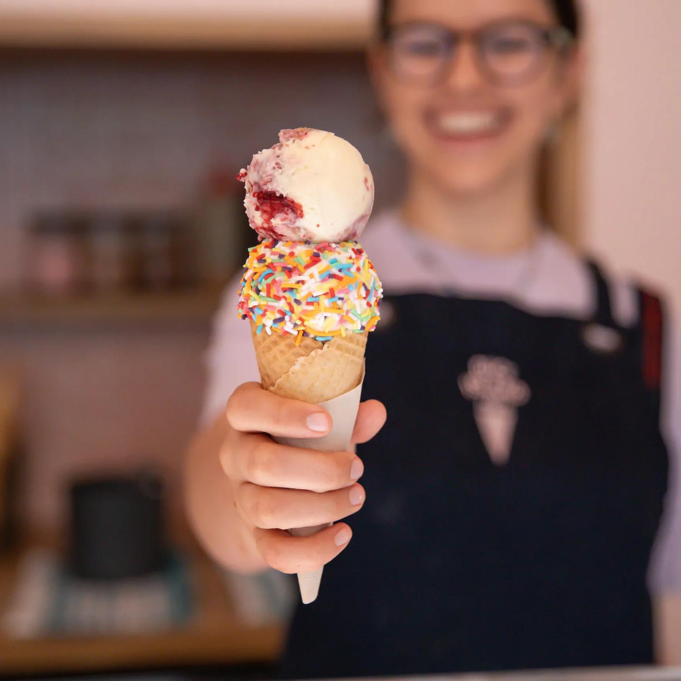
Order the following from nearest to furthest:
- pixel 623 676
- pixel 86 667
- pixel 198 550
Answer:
1. pixel 623 676
2. pixel 86 667
3. pixel 198 550

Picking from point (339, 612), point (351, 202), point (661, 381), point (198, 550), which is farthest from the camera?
point (198, 550)

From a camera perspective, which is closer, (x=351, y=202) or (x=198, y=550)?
(x=351, y=202)

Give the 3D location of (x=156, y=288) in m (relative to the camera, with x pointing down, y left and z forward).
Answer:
(-0.09, 0.31, 1.40)

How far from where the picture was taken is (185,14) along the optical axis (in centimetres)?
126

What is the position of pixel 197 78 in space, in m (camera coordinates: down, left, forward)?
(-0.48, 0.26, 1.51)

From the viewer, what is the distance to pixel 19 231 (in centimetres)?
152

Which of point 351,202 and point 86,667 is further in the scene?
point 86,667

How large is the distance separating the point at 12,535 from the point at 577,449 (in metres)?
1.10

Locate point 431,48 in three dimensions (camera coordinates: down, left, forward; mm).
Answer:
(-240, -75, 677)

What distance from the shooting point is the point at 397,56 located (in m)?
0.72

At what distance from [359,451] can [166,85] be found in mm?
1160

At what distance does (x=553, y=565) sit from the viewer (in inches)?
31.9

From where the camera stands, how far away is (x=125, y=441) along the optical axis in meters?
1.58

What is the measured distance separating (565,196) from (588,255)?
104mm

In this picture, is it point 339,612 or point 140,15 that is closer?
point 339,612

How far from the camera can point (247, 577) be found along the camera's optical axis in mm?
1355

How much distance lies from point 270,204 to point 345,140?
0.05 meters

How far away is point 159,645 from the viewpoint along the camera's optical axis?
3.94ft

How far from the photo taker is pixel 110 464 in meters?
1.58

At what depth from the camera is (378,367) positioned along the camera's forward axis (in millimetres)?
580

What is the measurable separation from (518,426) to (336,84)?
95cm

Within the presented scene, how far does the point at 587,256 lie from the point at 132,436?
2.97 ft
